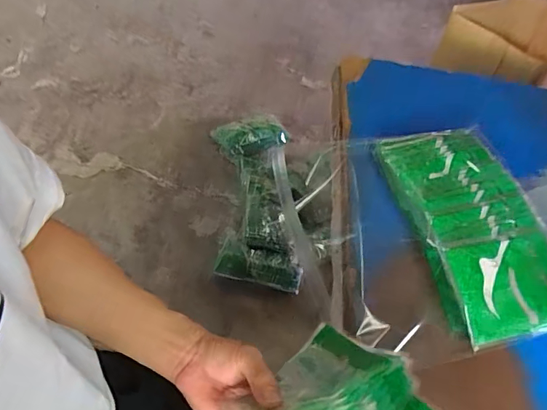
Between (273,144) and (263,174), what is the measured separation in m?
0.140

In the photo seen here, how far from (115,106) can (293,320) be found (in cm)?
115.4

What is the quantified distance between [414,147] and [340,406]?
357 mm

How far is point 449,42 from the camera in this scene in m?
1.036

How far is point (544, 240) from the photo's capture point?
0.497m

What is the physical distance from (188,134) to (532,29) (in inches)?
43.68

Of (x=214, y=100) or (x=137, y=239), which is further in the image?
(x=214, y=100)

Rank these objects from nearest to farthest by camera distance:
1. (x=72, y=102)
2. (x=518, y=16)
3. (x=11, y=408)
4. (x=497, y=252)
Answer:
(x=11, y=408) → (x=497, y=252) → (x=518, y=16) → (x=72, y=102)

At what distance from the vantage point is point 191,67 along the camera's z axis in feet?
5.985

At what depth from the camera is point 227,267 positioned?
1.242 meters

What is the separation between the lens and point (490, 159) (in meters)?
0.551

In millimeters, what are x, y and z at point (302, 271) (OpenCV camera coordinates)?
(81, 190, 1222)

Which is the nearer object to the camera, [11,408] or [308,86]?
[11,408]

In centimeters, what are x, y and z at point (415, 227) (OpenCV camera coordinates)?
(17.3, 2.8, 52.8)

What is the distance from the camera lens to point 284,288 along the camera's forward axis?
1201 mm

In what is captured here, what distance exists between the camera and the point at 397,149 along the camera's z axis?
0.577 meters

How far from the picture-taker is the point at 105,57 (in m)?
1.909

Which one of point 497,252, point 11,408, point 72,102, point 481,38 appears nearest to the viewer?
point 11,408

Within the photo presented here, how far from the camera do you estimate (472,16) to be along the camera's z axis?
103.6 centimetres

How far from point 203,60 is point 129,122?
0.427 m

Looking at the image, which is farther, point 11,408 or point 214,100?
point 214,100

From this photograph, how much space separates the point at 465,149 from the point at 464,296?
0.201 metres

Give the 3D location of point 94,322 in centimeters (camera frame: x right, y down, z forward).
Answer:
(-18.4, 12.0, 43.0)
